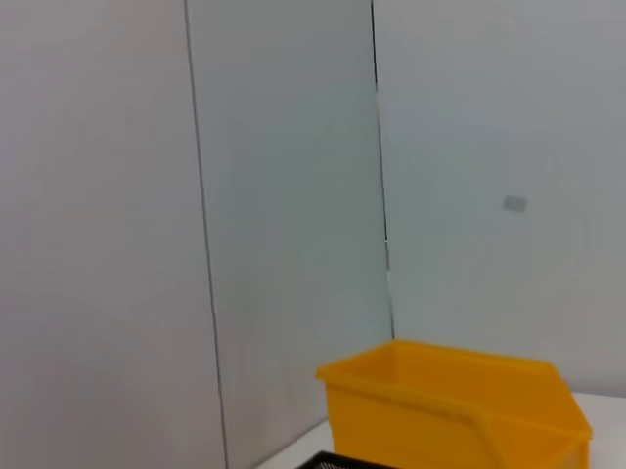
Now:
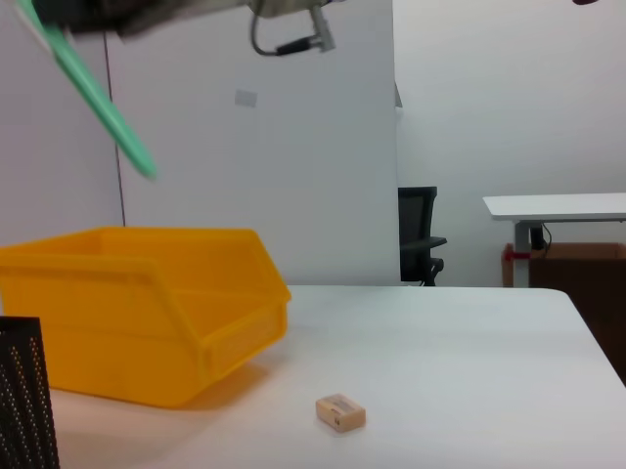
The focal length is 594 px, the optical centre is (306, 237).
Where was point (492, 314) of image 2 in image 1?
out of view
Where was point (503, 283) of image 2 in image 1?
out of view
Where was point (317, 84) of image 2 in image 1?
[593, 190]
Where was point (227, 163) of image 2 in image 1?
[493, 264]
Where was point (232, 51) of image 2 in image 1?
[502, 160]
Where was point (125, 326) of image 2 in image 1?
[443, 456]
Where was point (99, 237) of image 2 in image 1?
[394, 349]
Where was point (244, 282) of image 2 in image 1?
[540, 412]
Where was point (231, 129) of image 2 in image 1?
[498, 232]
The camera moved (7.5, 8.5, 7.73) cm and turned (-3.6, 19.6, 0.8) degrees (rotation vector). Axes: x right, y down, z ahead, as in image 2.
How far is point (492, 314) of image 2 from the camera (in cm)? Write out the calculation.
In image 1: out of view, so can't triangulate
Estimated depth ≈ 64.8 cm
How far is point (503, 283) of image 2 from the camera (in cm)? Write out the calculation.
In image 1: out of view, so can't triangulate
Estimated depth ≈ 281.8 cm
